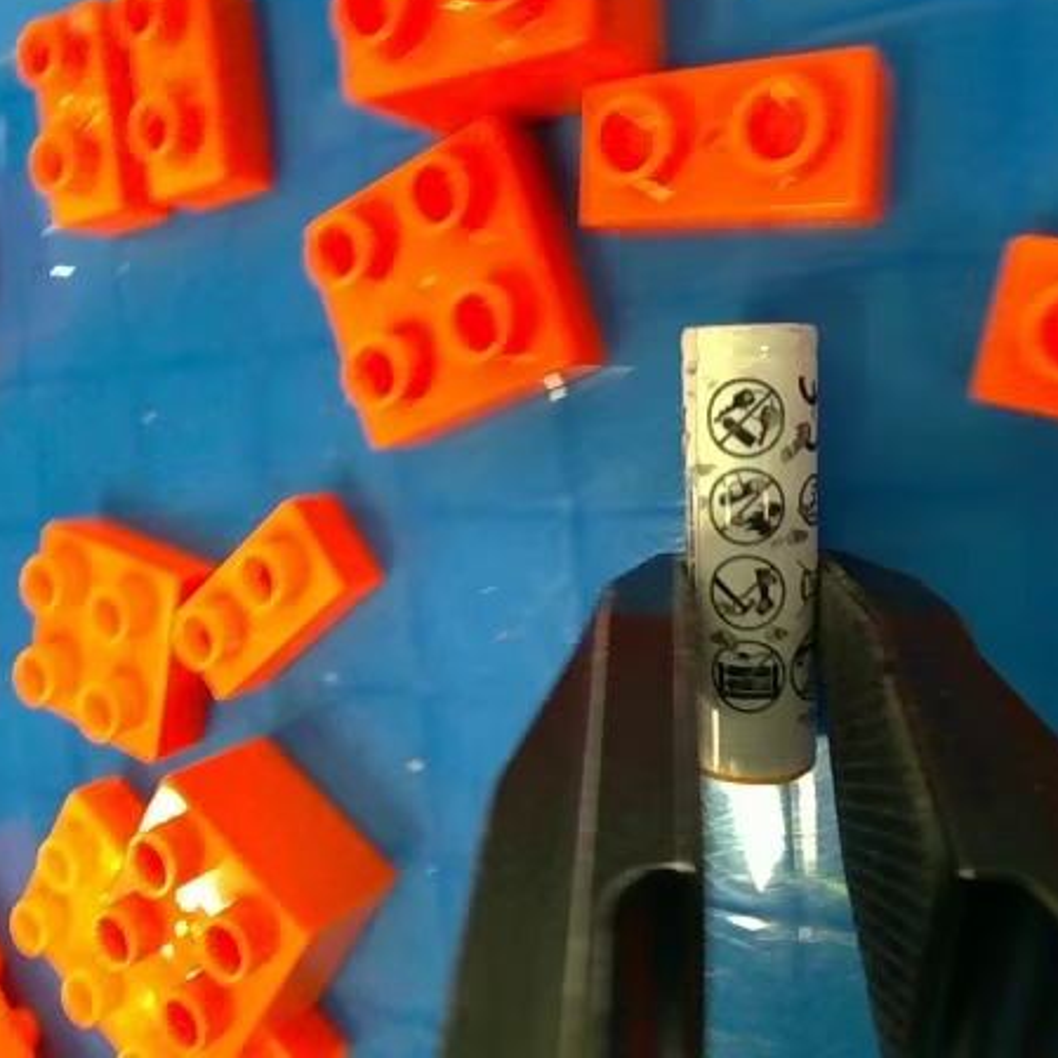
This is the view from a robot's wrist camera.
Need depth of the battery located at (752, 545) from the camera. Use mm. Approx. 94 mm.
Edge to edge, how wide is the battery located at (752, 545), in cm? Approx. 1.3 cm.
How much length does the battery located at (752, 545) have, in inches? Approx. 1.9 in.
